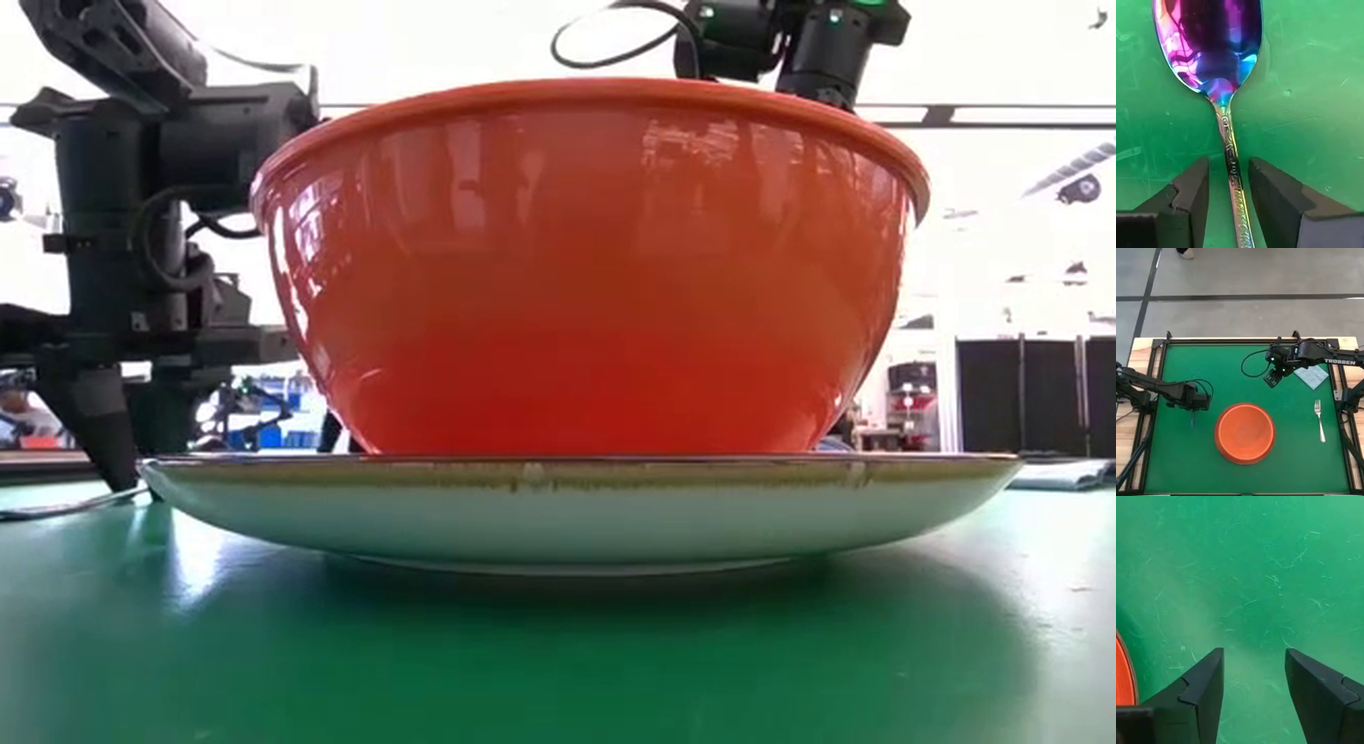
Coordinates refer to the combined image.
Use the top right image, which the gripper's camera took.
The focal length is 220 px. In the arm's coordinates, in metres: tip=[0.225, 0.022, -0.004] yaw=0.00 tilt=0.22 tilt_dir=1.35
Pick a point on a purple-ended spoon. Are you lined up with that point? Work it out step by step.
Purple-ended spoon: pixel (1208, 41)
Spot straight below the gripper: (1230, 164)
Offset right in the image ~ -0.010 m
Offset up in the image ~ 0.057 m
Image right, in the arm's axes = (cos(yaw), sin(yaw)) = (cos(0.00), sin(0.00)) = (1.000, 0.000)
Image up, in the arm's axes = (-sin(yaw), cos(yaw)) = (0.000, 1.000)
Move = offset right * image right + offset up * image up = -0.010 * (1.000, 0.000) + 0.057 * (0.000, 1.000) = (-0.010, 0.057) m
Goal = tip + move = (0.225, 0.022) + (-0.010, 0.057) = (0.215, 0.079) m
Length of the move = sqrt((-0.010)**2 + 0.057**2) = 0.058 m
Lined up (within 0.02 m)? 0.058 >= 0.02, so no
